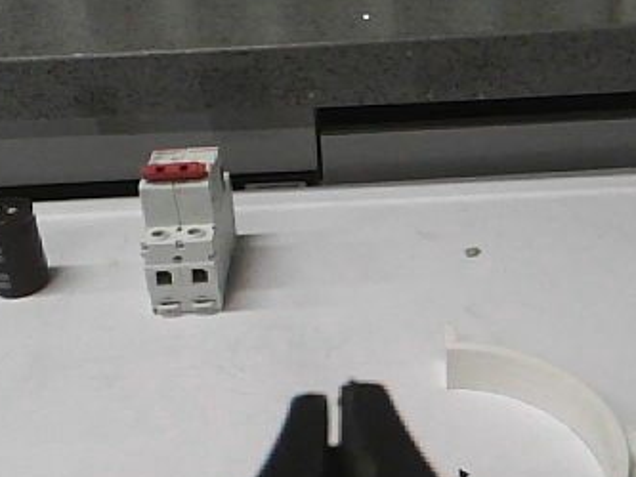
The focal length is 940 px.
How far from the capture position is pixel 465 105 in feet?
1.895

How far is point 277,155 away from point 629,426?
0.275m

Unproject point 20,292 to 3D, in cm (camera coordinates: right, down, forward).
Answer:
(-15.6, 2.8, 49.8)

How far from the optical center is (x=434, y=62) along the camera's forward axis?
538 mm

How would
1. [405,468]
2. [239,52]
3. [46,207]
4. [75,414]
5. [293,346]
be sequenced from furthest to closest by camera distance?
[46,207] → [239,52] → [293,346] → [75,414] → [405,468]

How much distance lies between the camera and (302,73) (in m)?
0.543

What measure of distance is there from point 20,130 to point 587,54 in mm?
337

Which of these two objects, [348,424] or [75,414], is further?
[75,414]

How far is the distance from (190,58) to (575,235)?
239 mm

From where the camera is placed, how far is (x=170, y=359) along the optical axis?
1.459ft

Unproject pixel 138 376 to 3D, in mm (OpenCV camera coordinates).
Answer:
(-82, 63, 435)

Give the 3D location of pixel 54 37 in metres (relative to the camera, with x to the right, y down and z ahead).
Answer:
(-0.161, -0.123, 0.575)

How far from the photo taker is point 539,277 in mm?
482

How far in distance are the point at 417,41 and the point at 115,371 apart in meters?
0.248

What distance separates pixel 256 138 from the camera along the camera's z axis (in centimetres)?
56.9

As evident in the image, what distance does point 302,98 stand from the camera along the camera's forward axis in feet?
1.806

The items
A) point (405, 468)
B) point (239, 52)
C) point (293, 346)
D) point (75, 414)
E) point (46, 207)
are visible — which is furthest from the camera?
point (46, 207)

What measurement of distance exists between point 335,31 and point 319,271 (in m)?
0.150

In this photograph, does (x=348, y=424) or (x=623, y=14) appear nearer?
(x=348, y=424)

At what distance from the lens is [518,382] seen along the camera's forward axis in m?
0.397

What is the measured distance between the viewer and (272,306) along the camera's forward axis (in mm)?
477

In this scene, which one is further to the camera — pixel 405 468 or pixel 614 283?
pixel 614 283

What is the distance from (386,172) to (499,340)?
0.177 metres
